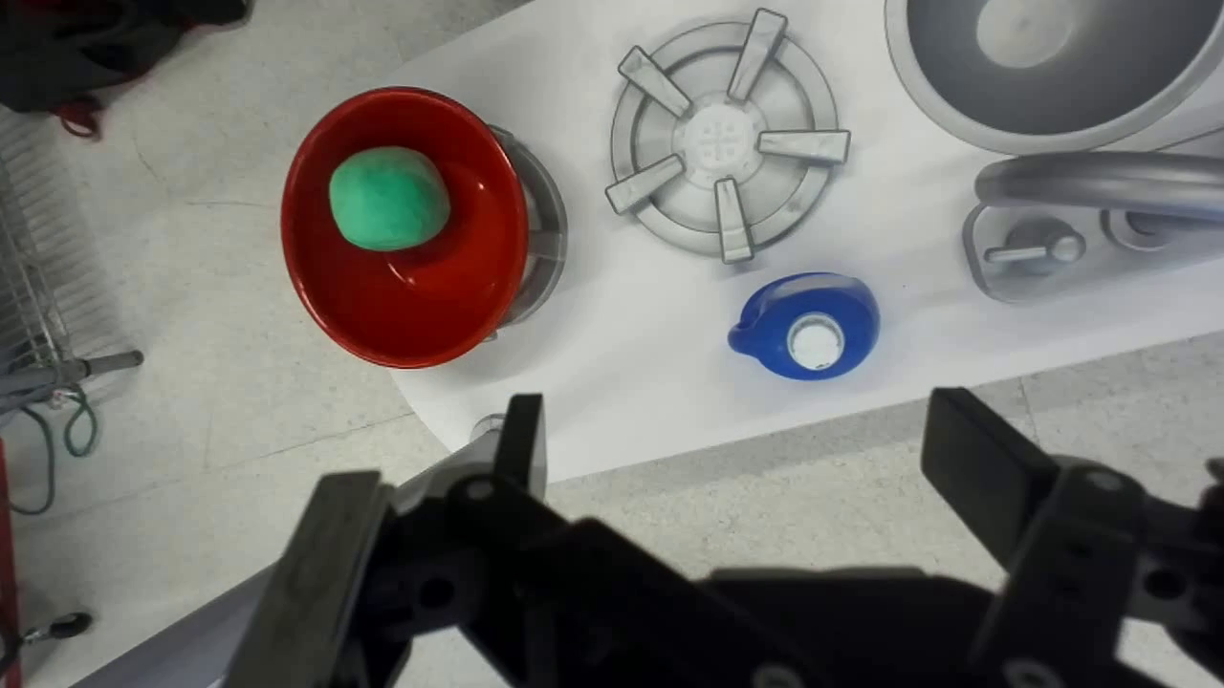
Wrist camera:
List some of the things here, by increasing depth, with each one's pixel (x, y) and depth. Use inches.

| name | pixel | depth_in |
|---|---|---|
| gray faucet | [1181, 186] | 8.6 |
| blue bottle | [811, 326] | 11.5 |
| gray metal sink | [1007, 76] | 15.2 |
| green ball | [394, 198] | 15.6 |
| gray stove burner | [725, 136] | 15.6 |
| gray stove burner | [548, 220] | 17.5 |
| red bowl | [428, 305] | 18.1 |

